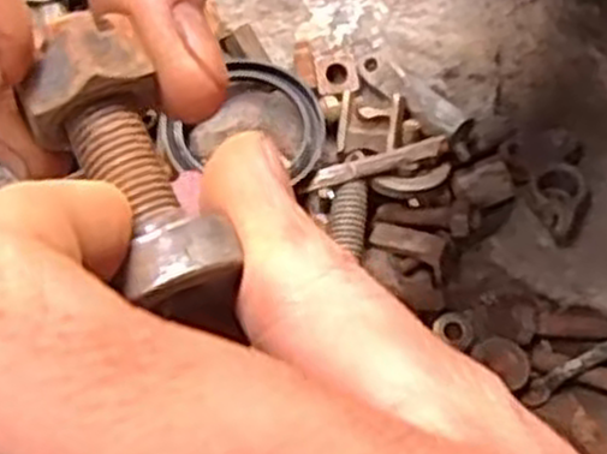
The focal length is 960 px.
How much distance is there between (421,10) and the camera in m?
0.492

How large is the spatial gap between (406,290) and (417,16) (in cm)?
14.0

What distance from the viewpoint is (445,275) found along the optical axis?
45.1cm

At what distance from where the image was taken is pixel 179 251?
12.1cm

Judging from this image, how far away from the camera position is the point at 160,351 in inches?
3.22

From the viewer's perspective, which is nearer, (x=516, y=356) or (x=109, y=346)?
(x=109, y=346)

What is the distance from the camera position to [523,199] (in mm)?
461

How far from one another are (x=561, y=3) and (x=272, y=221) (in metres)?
0.422

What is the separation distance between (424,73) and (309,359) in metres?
0.369

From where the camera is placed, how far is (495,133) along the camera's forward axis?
47.1cm

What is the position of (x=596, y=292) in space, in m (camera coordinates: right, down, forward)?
(0.129, 0.030, 0.450)

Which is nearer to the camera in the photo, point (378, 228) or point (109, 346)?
point (109, 346)

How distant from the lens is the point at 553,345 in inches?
17.22

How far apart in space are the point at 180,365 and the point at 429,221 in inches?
14.72

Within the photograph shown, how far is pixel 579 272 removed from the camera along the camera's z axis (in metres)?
0.454

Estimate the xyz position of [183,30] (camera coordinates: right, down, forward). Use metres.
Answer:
(-0.017, -0.028, 0.135)

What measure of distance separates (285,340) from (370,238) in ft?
1.062

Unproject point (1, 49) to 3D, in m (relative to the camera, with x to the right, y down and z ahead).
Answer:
(-0.040, -0.023, 0.123)

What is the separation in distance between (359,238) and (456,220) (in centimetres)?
4.4

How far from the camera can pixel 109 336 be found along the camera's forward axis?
8.1 centimetres
